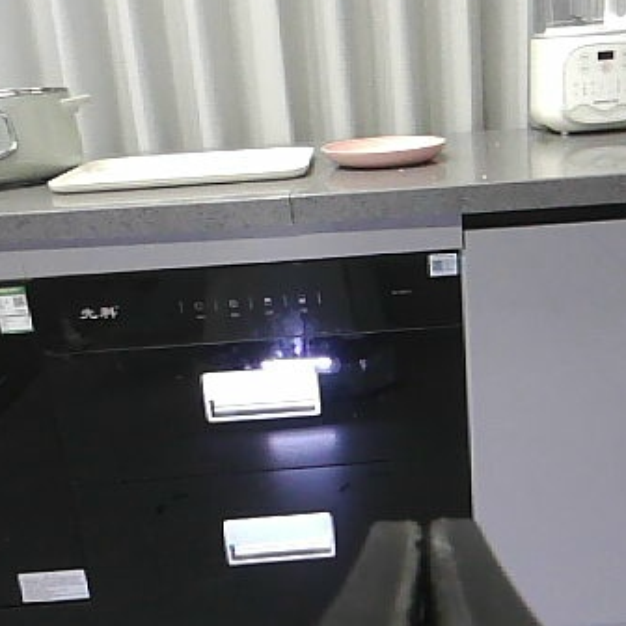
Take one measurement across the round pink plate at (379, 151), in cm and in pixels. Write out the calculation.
Real span ≈ 17.7 cm
Opposite edges: (323, 151), (438, 151)
Span in pixels = 438 − 323 = 115 px
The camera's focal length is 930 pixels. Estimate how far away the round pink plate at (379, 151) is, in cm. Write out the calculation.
Distance = focal length × real span ÷ span in pixels = 930 × 17.7 ÷ 115 = 143.1 cm
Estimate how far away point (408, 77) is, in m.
1.761
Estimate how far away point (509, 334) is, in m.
1.292
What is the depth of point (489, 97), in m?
1.827
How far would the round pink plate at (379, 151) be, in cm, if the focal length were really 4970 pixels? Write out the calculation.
Distance = focal length × real span ÷ span in pixels = 4970 × 17.7 ÷ 115 = 764.9 cm
